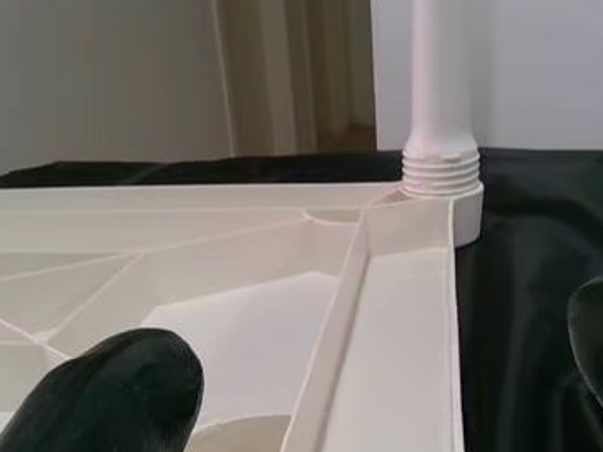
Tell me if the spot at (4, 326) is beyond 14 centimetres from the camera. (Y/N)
Y
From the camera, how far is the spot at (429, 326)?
about 29.9 centimetres
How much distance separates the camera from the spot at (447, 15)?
about 39.7 centimetres
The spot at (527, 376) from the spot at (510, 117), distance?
about 40.1 centimetres
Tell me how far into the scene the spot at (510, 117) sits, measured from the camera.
about 62.2 centimetres
